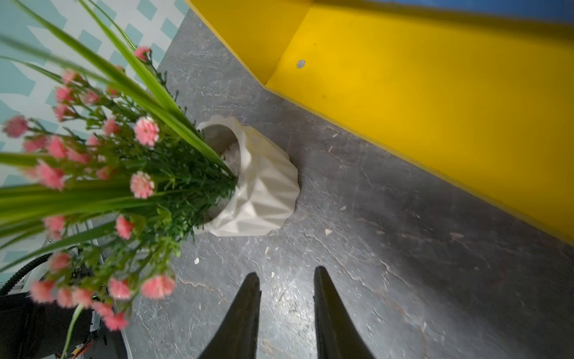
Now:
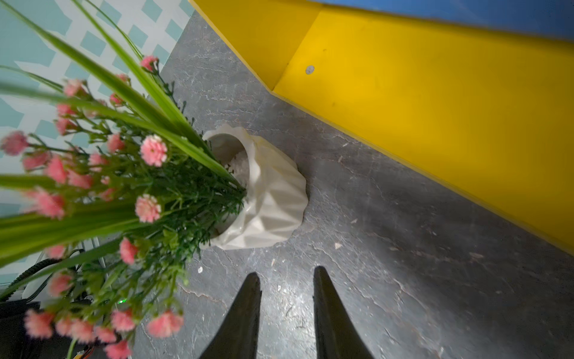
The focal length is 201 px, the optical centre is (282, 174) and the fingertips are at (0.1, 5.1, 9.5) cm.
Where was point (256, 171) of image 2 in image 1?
[247, 158]
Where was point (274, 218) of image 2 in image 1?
[266, 204]
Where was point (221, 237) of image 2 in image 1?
[214, 221]
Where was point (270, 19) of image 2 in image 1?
[261, 15]
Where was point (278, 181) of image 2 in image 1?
[269, 169]
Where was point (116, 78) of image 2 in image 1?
[111, 66]
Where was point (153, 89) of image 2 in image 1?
[146, 77]
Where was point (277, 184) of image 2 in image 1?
[268, 172]
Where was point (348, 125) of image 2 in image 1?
[337, 116]
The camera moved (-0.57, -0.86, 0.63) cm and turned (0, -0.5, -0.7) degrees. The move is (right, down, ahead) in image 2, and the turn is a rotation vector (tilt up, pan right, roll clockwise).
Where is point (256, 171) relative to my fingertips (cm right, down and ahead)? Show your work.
Same point in image 1: (247, 158)
Lens distortion: small
With the camera's turn undone = (247, 158) rotated by (0, 0.5, 0.7) degrees = (249, 158)
Shift in y = 158 - 171 = -13 px
Pixels from centre = 158 - 174 = -16 px
Depth = (focal length · move down - pixels from centre · move ahead) / shift = (201 · (-0.86) - (-16) · 0.63) / (-13) = (-172.86 - (-10.08)) / (-13) = -162.78 / (-13) = 12.5 cm
Right of the camera = (x - centre x) · depth / focal length = (256 - 282) · 12.5 / 201 = -1.6 cm
Down from the camera = (y - centre y) · depth / focal length = (171 - 174) · 12.5 / 201 = -0.2 cm
Offset = (right, down, depth) - fingertips = (-1.6, -0.2, 12.5) - (0.1, 5.1, 9.5) = (-1.7, -5.3, 3.0) cm
Between the fingers? no
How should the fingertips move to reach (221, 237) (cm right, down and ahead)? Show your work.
Same point in image 1: (214, 221)
Lens distortion: small, but non-square pixels can throw off triangulation
Depth by eye ≈ 13.1 cm
Right of the camera ≈ -3.9 cm
Down from the camera ≈ 3.9 cm
Offset = (right, down, depth) - fingertips = (-3.9, 3.9, 13.1) - (0.1, 5.1, 9.5) = (-4.0, -1.2, 3.6) cm
Between the fingers? no
